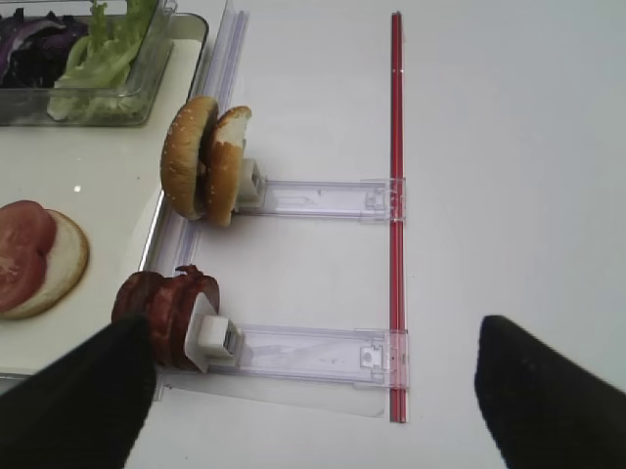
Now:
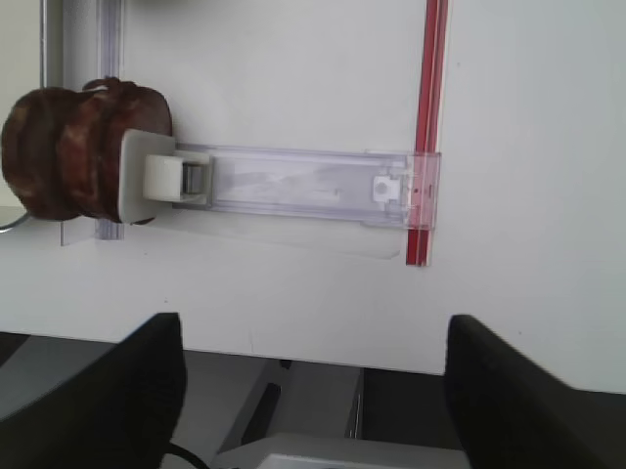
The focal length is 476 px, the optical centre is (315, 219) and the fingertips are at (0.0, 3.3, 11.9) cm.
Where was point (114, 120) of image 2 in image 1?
[191, 288]
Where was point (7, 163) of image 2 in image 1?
[117, 308]
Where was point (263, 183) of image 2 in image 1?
[279, 353]
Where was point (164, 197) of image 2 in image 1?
[213, 345]
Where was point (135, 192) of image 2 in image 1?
[194, 339]
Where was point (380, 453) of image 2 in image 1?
out of view
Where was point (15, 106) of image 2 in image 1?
[131, 276]
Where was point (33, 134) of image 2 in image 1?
[137, 294]
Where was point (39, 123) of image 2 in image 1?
[141, 289]
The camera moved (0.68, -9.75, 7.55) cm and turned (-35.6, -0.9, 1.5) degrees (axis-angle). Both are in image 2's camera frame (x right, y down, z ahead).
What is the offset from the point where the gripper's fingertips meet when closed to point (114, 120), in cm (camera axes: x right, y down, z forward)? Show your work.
Same point in image 1: (191, 288)
Lens distortion: small
Without the rotation = (191, 288) rotated by (35.6, 0.9, -1.5) degrees = (184, -23)
Shift in y = -23 - 120 = -143 px
Pixels from centre = -23 - 219 = -242 px
Depth = (focal length · move down - pixels from centre · move ahead) / shift = (476 · (-9.75) - (-242) · 7.55) / (-143) = (-4641 - (-1827.1)) / (-143) = -2813.9 / (-143) = 19.7 cm
Right of the camera = (x - centre x) · depth / focal length = (114 - 315) · 19.7 / 476 = -8.3 cm
Down from the camera = (y - centre y) · depth / focal length = (120 - 219) · 19.7 / 476 = -4.1 cm
Offset = (right, down, depth) - fingertips = (-8.3, -4.1, 19.7) - (0.0, 3.3, 11.9) = (-8.3, -7.4, 7.8) cm
Between the fingers? no
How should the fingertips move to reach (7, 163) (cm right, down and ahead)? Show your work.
Same point in image 1: (117, 308)
Lens distortion: small
Without the rotation = (117, 308) rotated by (35.6, 0.9, -1.5) degrees = (109, 3)
Shift in y = 3 - 163 = -160 px
Pixels from centre = 3 - 219 = -216 px
Depth = (focal length · move down - pixels from centre · move ahead) / shift = (476 · (-9.75) - (-216) · 7.55) / (-160) = (-4641 - (-1630.8)) / (-160) = -3010.2 / (-160) = 18.8 cm
Right of the camera ≈ -12.0 cm
Down from the camera ≈ -2.2 cm
Offset = (right, down, depth) - fingertips = (-12.0, -2.2, 18.8) - (0.0, 3.3, 11.9) = (-12.0, -5.5, 6.9) cm
Between the fingers? no
